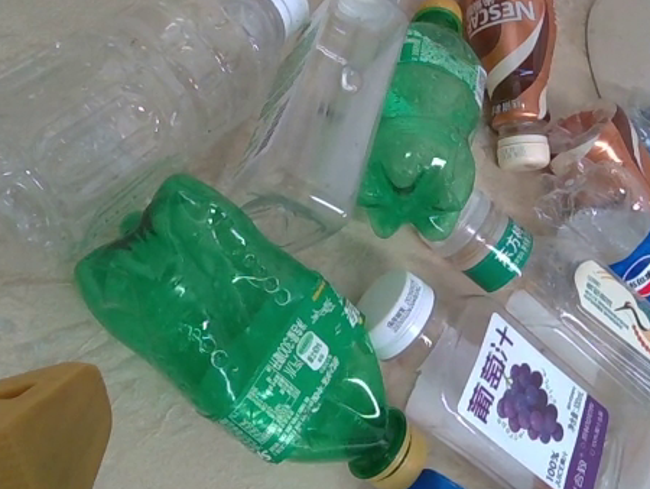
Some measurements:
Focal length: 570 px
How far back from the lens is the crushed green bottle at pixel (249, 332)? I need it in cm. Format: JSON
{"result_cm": 20.7}
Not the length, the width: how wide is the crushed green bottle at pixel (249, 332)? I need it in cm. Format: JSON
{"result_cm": 6.5}
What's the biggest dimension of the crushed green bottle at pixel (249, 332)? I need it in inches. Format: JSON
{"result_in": 5.6}
